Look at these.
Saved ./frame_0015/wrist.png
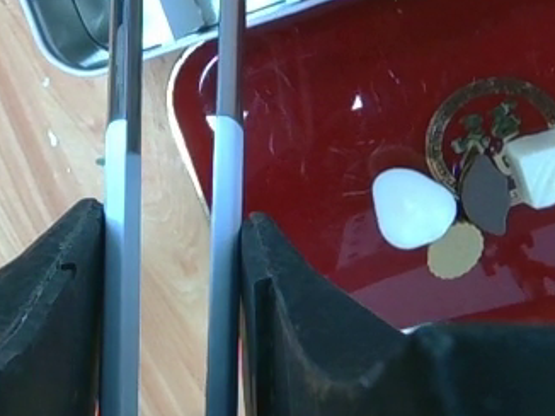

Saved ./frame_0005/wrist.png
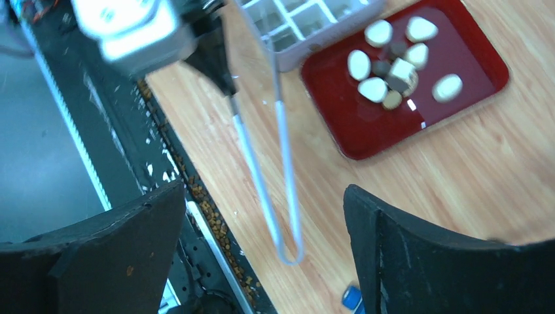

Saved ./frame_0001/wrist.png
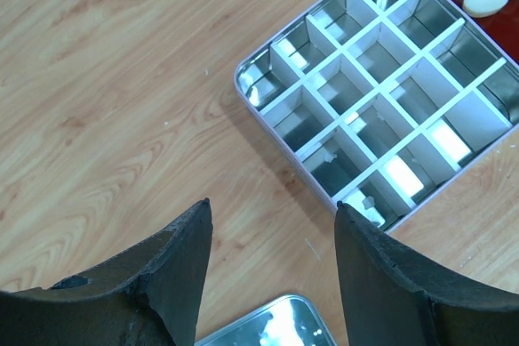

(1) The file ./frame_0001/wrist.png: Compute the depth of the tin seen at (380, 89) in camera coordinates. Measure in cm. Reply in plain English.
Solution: The tin seen at (380, 89) sits 30.7 cm from the camera.
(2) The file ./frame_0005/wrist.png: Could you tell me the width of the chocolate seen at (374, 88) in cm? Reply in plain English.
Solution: The breadth of the chocolate seen at (374, 88) is about 3.6 cm.
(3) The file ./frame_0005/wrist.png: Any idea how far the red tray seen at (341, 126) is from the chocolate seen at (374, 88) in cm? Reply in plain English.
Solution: The vector from the red tray seen at (341, 126) to the chocolate seen at (374, 88) has a length of 6.5 cm.
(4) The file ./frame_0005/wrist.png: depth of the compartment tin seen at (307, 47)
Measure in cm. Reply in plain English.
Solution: The distance from the camera to the compartment tin seen at (307, 47) is 37.7 cm.
